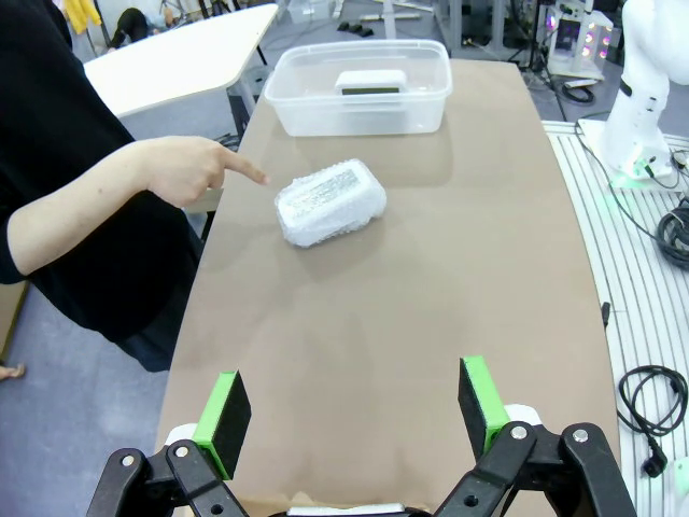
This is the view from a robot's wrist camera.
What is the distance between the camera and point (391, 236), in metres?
0.571 metres

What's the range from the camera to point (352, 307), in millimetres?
518 millimetres

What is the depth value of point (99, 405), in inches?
56.3 inches

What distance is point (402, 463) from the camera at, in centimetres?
40.4 centimetres

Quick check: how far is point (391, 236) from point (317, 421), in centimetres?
28.1 centimetres

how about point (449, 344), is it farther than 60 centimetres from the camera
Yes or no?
no

